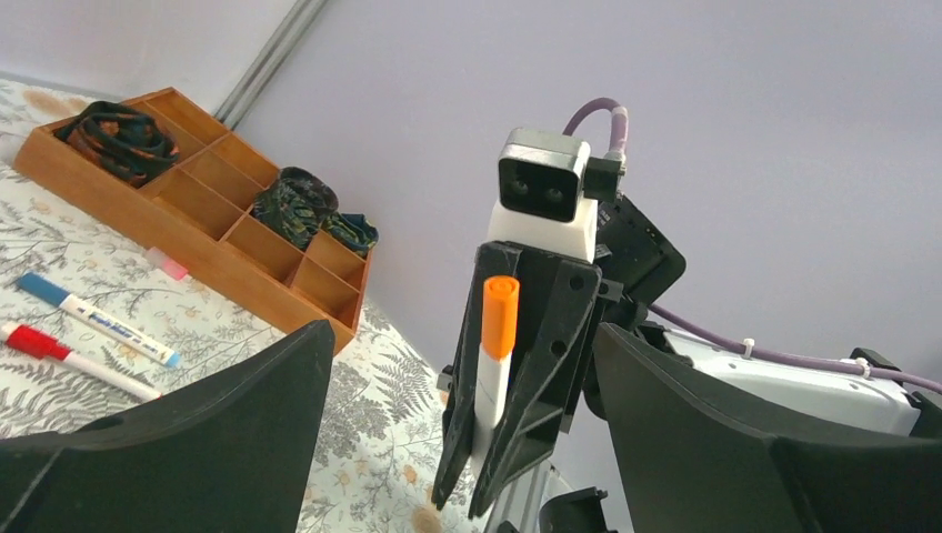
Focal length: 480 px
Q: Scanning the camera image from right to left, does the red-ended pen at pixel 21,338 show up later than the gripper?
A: yes
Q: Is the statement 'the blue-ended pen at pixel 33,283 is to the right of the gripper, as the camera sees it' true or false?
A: false
